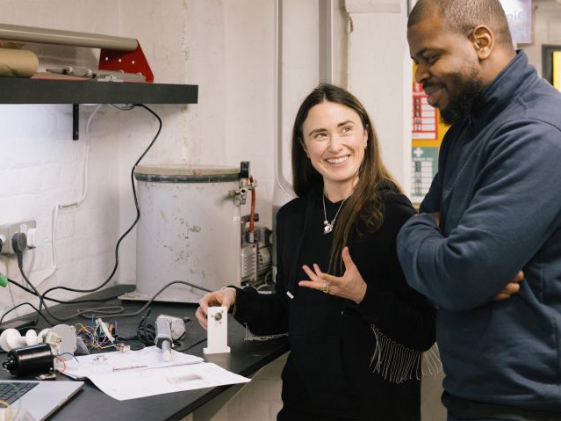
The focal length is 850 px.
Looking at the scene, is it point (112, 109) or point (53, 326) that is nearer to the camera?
point (53, 326)

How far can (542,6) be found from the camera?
20.1ft

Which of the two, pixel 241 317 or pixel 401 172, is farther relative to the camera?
pixel 401 172

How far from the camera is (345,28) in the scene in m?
3.18

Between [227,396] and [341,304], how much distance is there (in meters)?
0.46

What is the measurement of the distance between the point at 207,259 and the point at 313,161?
753mm

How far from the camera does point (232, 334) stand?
2.57m

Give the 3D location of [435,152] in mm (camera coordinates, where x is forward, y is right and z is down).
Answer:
(3602, 662, -247)

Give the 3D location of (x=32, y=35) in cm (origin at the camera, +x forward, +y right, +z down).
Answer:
(248, -73, -51)

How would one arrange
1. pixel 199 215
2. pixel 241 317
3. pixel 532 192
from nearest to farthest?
pixel 532 192 < pixel 241 317 < pixel 199 215

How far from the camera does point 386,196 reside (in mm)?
2292

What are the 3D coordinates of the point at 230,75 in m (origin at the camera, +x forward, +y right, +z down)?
(3.53, -0.21, -0.56)

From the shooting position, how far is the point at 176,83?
3209 millimetres

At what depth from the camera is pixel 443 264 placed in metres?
1.59

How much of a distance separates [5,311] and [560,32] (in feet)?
15.7

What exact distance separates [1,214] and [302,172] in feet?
3.20

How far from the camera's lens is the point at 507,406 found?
1.63 metres

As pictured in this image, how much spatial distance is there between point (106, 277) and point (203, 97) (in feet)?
2.61

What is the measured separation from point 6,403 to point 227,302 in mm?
819

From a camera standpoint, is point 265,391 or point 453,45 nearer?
point 453,45

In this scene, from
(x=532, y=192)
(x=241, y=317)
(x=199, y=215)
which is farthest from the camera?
(x=199, y=215)

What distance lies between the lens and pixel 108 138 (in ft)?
10.6

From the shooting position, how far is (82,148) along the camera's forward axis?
3.09 meters
